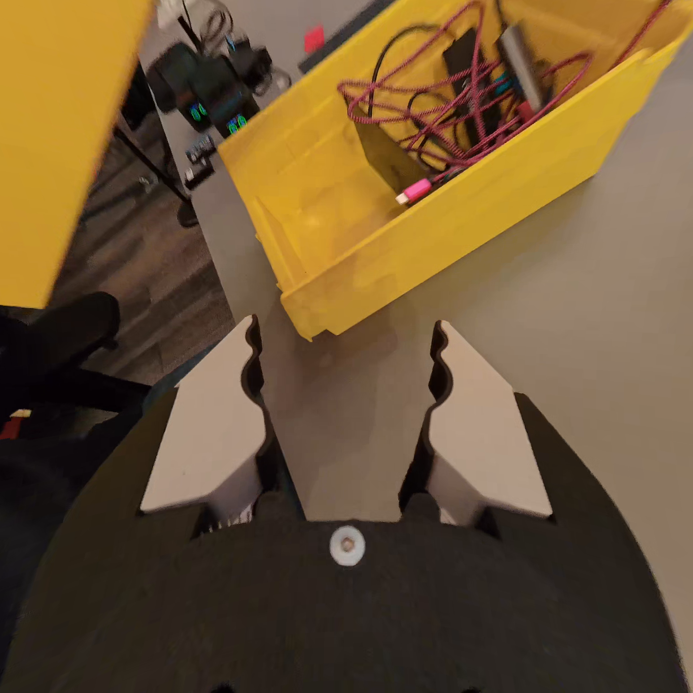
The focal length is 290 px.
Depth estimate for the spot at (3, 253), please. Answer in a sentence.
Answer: The camera sees the spot at (3, 253) at a depth of 163 millimetres.
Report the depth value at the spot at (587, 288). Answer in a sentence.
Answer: The distance from the camera to the spot at (587, 288) is 222 millimetres.
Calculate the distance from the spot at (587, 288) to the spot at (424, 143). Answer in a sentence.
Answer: The vector from the spot at (587, 288) to the spot at (424, 143) has a length of 216 millimetres.
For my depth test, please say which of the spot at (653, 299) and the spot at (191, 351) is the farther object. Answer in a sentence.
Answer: Of the spot at (653, 299) and the spot at (191, 351), the one with the larger depth is the spot at (191, 351).
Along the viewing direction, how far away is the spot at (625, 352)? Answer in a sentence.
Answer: The spot at (625, 352) lies at roughly 200 millimetres from the camera.
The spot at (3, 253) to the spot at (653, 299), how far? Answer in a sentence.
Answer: The estimated distance from the spot at (653, 299) to the spot at (3, 253) is 411 millimetres.
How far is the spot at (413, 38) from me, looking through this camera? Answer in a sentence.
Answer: The spot at (413, 38) has a depth from the camera of 274 millimetres.
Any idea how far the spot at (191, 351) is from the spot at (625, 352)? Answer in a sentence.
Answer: From the spot at (191, 351) to the spot at (625, 352) it is 1498 millimetres.
